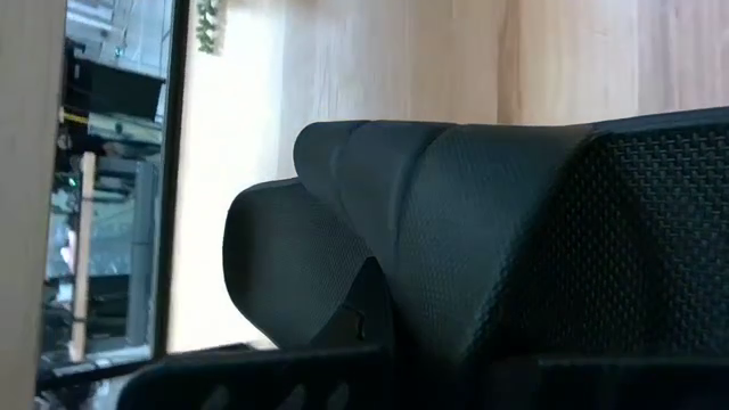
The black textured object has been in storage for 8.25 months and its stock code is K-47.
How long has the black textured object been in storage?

8.25 months

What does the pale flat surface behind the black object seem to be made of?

It seems to be made of wood, or something with a wood-grain finish.

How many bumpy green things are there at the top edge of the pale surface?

There is one bumpy green thing there.

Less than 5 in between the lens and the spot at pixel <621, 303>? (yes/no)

Yes.

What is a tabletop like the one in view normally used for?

It is normally used for putting things on or working at.

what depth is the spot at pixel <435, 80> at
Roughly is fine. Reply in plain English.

The distance from the camera to the spot at pixel <435, 80> is 7 in.

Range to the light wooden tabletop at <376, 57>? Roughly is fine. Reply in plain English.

From the lens, the light wooden tabletop at <376, 57> is about 9 in away.

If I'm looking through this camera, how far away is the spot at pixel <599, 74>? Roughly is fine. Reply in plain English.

The distance between the camera and the spot at pixel <599, 74> comes out to 5 in.

